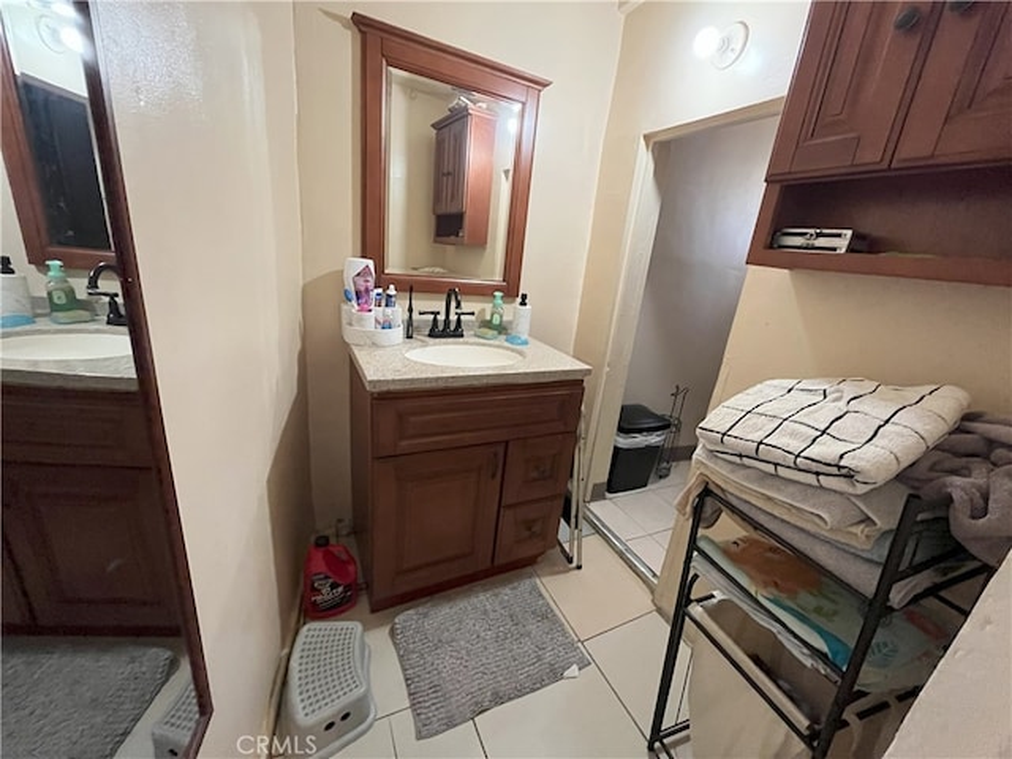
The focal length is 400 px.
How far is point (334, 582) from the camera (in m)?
1.328
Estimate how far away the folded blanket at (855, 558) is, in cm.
61.0
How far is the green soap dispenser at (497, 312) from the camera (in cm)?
167.9
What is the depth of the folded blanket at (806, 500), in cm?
59.1
